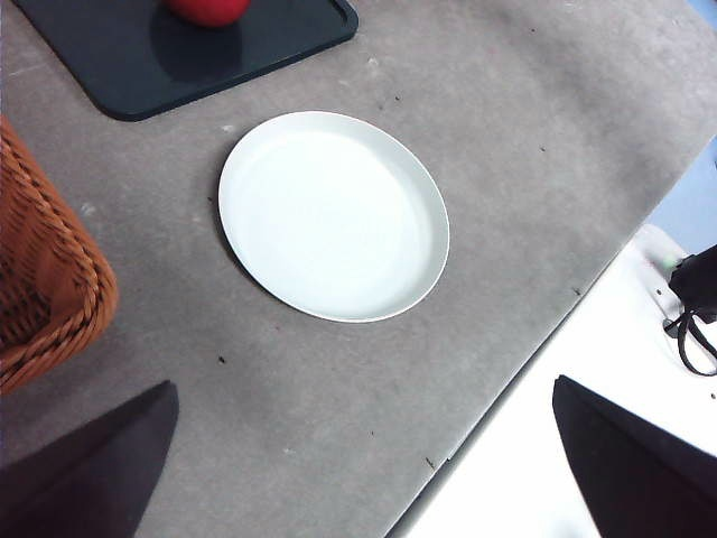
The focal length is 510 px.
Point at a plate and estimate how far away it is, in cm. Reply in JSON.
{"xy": [334, 218], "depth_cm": 41.0}
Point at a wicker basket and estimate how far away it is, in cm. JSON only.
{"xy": [58, 285], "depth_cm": 28.6}
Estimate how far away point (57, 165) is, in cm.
35.0
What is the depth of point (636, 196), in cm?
56.5
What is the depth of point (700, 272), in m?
0.496
